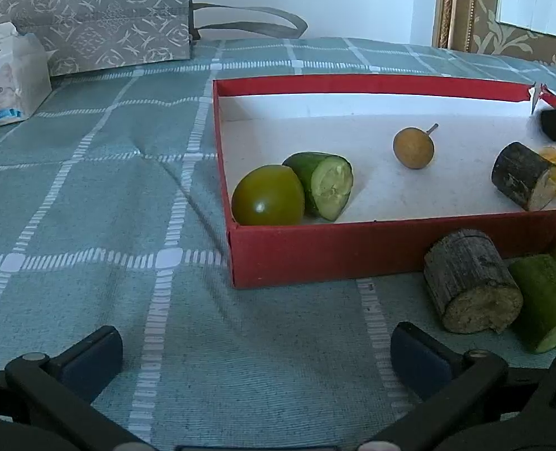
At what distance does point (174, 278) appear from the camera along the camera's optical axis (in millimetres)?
183

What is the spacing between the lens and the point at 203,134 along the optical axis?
30.3 cm

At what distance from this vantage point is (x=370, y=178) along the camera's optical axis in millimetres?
250

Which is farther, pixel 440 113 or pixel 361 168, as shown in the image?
pixel 440 113

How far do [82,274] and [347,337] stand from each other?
0.12 m

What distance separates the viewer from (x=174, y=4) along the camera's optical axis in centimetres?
42.5

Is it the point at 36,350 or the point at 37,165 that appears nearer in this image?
the point at 36,350

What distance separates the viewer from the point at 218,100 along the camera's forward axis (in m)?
0.29

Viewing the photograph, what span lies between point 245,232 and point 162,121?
201 millimetres

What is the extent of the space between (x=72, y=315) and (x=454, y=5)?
0.75 metres

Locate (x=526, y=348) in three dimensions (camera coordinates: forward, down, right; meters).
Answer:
(0.147, 0.051, 0.105)

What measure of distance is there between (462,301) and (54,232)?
203 mm

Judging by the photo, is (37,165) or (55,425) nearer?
(55,425)

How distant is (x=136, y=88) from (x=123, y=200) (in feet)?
0.69

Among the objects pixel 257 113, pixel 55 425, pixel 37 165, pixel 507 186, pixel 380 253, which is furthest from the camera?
pixel 257 113

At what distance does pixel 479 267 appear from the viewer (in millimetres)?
147

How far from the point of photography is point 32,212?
0.22 m

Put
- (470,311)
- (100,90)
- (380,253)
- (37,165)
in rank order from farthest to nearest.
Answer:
(100,90) → (37,165) → (380,253) → (470,311)

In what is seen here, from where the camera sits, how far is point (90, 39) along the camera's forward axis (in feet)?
1.35

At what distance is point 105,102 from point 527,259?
0.37 meters

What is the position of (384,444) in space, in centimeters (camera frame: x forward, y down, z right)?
(6.3, 3.7, 1.9)

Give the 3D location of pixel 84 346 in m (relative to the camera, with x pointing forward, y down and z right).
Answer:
(0.113, 0.037, -0.058)

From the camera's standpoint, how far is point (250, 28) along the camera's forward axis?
580mm
